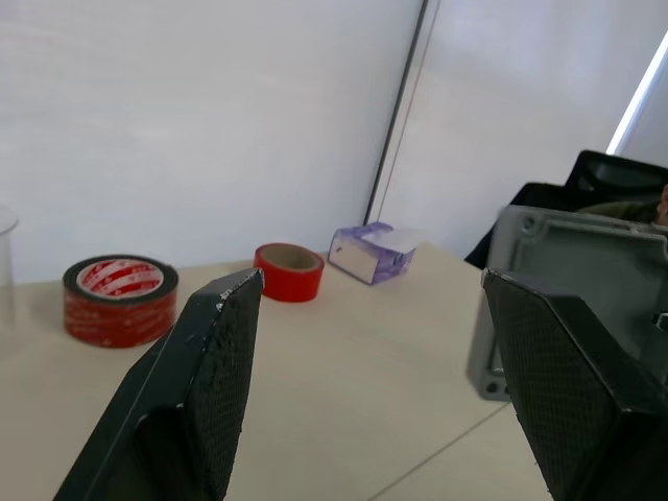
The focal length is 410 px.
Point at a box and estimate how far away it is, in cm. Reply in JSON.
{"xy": [374, 253], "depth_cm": 64.7}
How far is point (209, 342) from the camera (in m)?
0.065
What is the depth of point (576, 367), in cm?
6.5
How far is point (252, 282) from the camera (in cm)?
9.3
